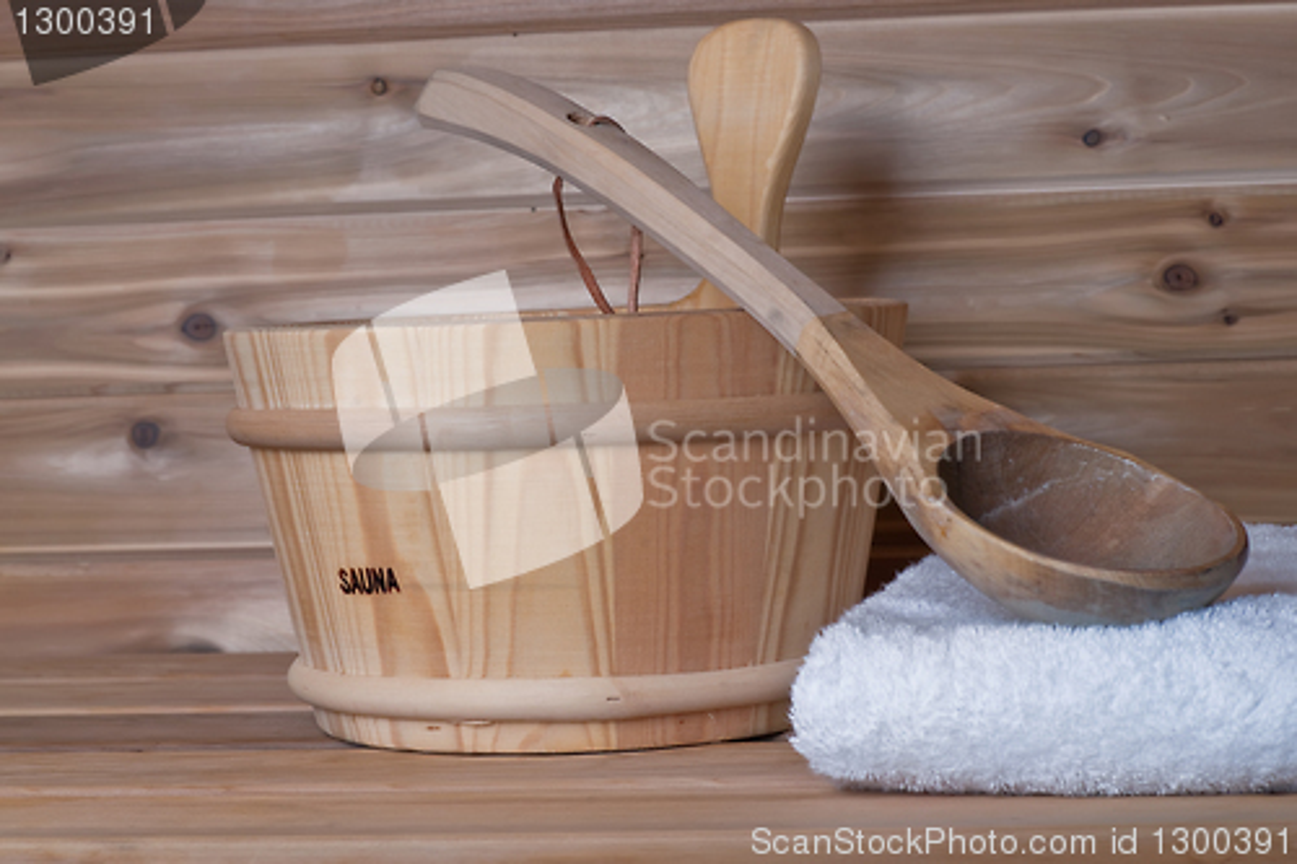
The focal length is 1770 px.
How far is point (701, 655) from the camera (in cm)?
69.8
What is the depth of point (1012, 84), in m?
0.91
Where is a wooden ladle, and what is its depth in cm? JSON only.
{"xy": [901, 406], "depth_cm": 66.7}
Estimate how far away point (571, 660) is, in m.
0.69
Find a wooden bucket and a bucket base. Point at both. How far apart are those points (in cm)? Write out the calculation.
Wooden bucket: pixel (590, 608), depth: about 68.4 cm
Bucket base: pixel (559, 732), depth: about 70.4 cm
Difference across the image: about 5.3 cm
Depth difference = 70.4 - 68.4 = 2.0 cm
Straight-line distance = sqrt(difference across the image^2 + depth difference^2) = sqrt(5.3^2 + 2.0^2) = 5.7 cm
